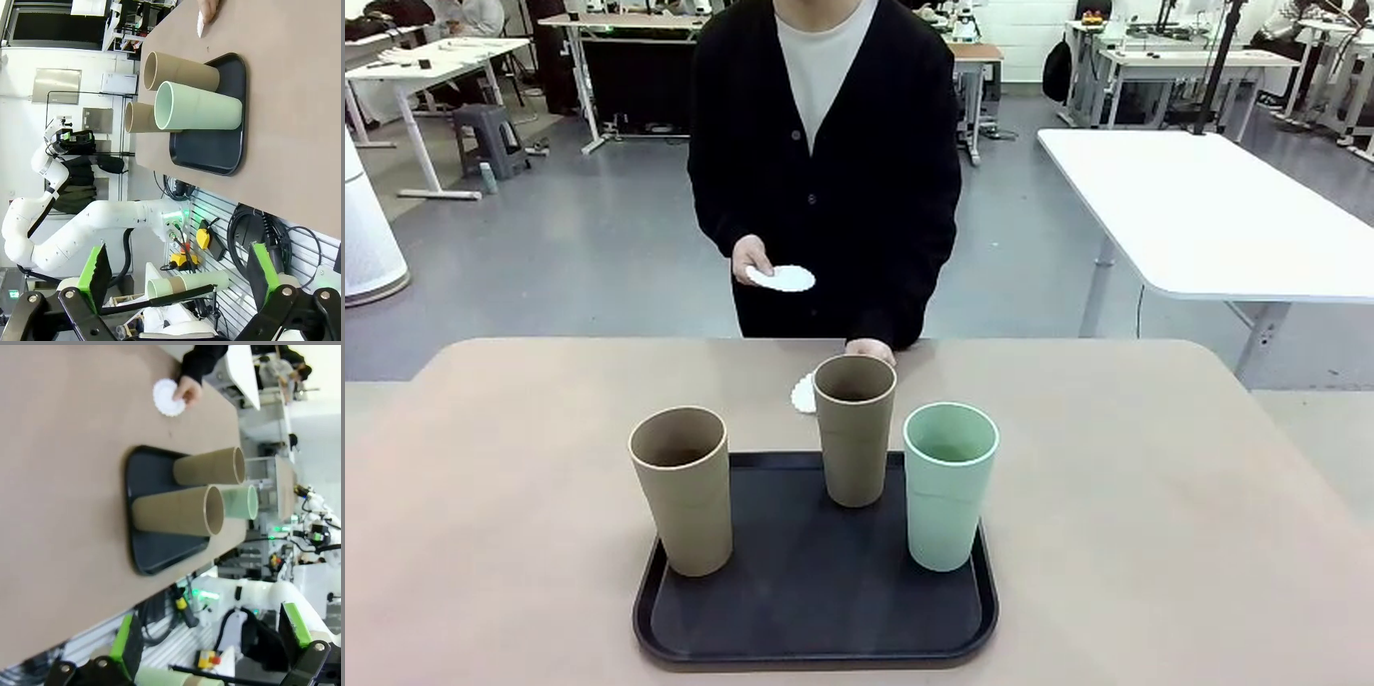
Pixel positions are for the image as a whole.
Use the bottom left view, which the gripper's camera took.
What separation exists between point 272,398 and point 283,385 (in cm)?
53.5

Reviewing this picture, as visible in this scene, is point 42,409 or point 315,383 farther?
point 315,383

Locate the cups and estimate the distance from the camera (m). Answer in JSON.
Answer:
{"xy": [178, 510], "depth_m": 0.422}

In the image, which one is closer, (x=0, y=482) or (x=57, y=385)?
(x=0, y=482)

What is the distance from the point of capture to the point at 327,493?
435.9cm

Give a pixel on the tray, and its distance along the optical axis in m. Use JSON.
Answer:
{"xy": [150, 473], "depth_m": 0.542}

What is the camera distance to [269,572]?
2323 millimetres

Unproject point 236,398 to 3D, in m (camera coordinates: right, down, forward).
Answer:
(0.972, -1.789, 3.600)

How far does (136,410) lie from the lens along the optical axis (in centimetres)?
50.9

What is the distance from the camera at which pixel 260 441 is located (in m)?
4.663

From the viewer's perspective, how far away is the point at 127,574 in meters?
0.474

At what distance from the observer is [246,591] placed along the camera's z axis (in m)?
0.924

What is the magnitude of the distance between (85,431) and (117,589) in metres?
0.278

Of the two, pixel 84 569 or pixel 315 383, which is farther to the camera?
pixel 315 383

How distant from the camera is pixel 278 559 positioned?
2.350 m

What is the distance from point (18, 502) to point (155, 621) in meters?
0.594

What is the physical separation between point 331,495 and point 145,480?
492.9cm

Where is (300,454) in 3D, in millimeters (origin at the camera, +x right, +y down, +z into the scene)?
(2560, -1243, 4634)

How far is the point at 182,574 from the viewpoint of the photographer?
2.100 feet
